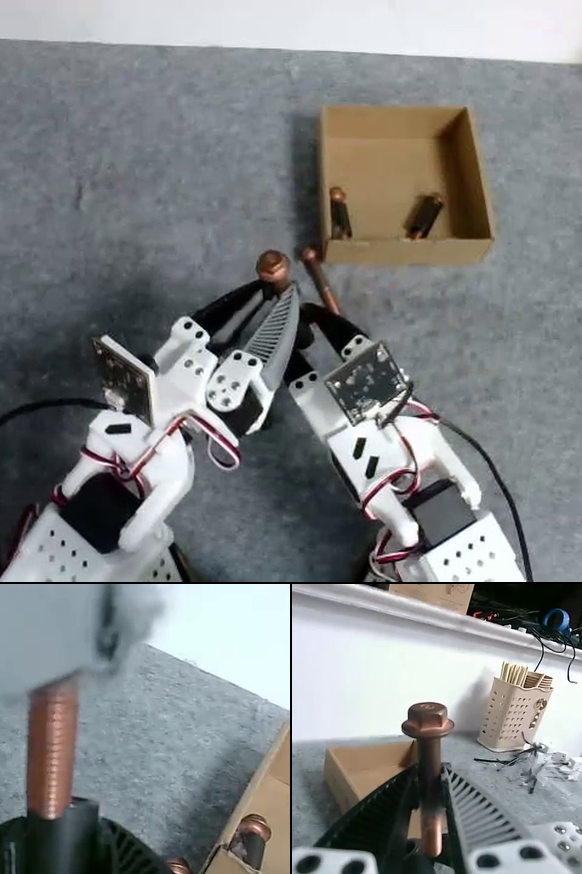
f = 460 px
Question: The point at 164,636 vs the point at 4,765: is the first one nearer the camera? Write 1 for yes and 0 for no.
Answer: 0

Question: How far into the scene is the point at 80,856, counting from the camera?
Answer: about 4.6 inches

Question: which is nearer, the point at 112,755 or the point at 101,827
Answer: the point at 101,827

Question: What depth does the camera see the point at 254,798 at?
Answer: about 13.7 inches

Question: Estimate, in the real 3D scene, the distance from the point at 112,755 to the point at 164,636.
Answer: about 8.4 inches

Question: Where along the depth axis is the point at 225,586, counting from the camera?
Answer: about 18.2 inches

